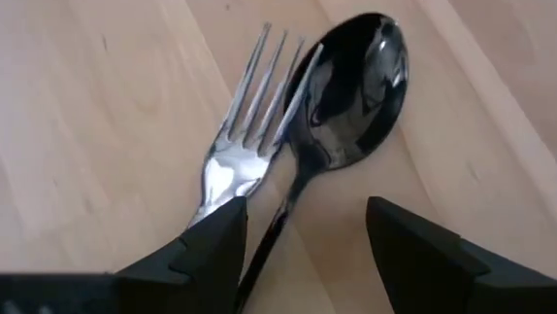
[INFO] depth to the fork: 115 mm
[INFO] the point at (347, 101) vs the point at (81, 44) nearer camera: The point at (347, 101)
[INFO] the dark spoon camera range: 106 mm
